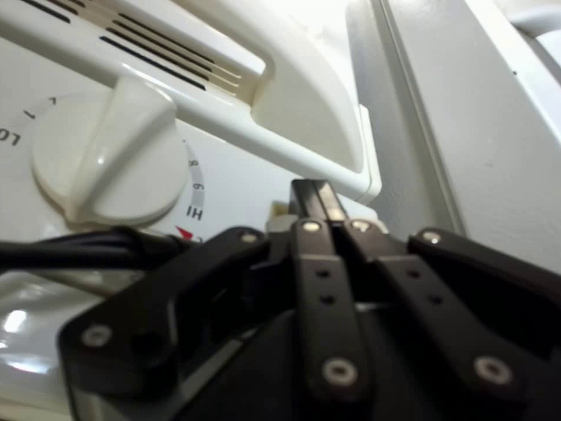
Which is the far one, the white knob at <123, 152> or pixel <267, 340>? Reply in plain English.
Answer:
Between pixel <267, 340> and the white knob at <123, 152>, the one that lies farther from the camera is the white knob at <123, 152>.
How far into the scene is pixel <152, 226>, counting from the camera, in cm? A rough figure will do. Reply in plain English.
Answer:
The range from the camera to pixel <152, 226> is 14 centimetres.
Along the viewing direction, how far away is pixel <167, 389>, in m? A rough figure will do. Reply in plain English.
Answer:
From the viewpoint of this photo, pixel <167, 389> is 0.08 metres away.
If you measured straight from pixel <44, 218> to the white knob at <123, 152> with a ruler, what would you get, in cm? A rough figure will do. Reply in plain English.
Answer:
The distance from pixel <44, 218> to the white knob at <123, 152> is 3 centimetres.
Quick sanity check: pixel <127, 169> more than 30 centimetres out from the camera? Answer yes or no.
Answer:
no
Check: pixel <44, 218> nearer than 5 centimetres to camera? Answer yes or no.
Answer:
no
